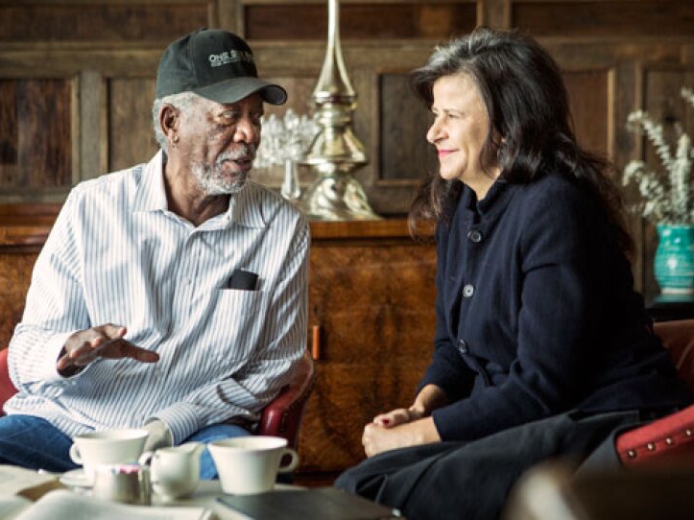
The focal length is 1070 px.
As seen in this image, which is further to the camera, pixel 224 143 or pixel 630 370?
pixel 224 143

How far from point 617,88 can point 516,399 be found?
3186 millimetres

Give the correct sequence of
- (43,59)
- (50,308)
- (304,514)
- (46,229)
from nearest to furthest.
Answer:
(304,514) < (50,308) < (46,229) < (43,59)

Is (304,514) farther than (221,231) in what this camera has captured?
No

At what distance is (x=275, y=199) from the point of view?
233cm

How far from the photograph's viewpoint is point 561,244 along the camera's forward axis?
69.7 inches

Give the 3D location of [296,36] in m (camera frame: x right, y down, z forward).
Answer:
(-0.22, -0.96, 4.61)

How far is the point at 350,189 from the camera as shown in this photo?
364 cm

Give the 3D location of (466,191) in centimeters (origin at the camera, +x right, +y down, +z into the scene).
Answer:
(23, -13, 209)

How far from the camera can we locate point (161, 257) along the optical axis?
7.21ft

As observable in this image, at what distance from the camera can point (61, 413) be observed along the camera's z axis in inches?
82.7

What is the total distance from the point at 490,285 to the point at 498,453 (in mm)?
340

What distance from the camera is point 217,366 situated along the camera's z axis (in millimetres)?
2137

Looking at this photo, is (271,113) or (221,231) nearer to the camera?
(221,231)

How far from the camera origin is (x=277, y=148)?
13.0 feet

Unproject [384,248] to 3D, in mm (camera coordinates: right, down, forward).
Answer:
(112, -33, 3197)

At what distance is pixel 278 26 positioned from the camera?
4.61 m

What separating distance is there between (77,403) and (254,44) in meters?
2.75

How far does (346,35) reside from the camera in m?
4.66

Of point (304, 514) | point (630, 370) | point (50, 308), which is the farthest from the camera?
point (50, 308)

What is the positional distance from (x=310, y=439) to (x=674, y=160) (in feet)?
6.81

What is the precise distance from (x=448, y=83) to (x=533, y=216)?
0.35 metres

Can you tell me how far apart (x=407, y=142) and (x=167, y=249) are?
2.57 meters
